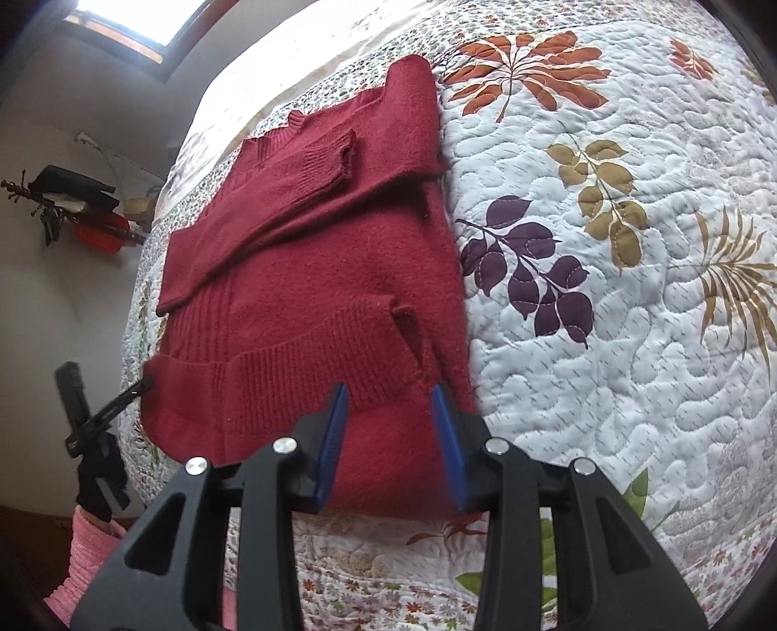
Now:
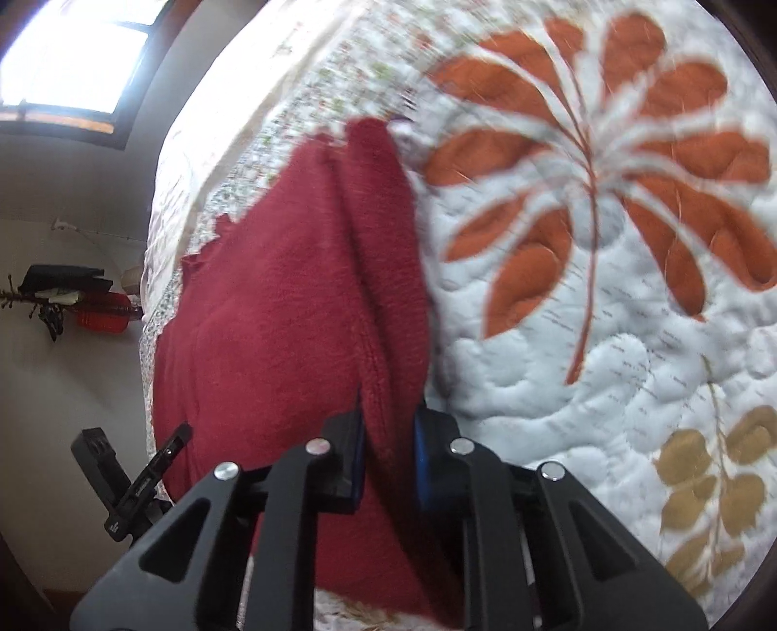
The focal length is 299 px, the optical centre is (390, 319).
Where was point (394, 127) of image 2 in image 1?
[436, 69]
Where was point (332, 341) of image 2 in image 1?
[385, 136]
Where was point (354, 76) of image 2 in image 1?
[418, 47]
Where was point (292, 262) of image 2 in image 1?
[363, 115]
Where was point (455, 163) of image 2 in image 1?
[462, 77]
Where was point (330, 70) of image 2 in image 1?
[402, 43]
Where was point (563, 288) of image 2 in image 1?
[497, 102]
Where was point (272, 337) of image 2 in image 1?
[339, 146]
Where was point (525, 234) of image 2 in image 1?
[485, 91]
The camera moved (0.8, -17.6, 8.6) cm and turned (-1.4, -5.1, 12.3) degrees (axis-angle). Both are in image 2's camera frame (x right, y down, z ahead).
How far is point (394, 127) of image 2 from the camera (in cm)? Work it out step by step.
Same point in image 1: (436, 69)
Lens distortion: too large to triangulate
Depth ≈ 13.4 cm
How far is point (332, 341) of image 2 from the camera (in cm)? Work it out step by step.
Same point in image 1: (385, 136)
Lens distortion: too large to triangulate
Depth ≈ 14.1 cm
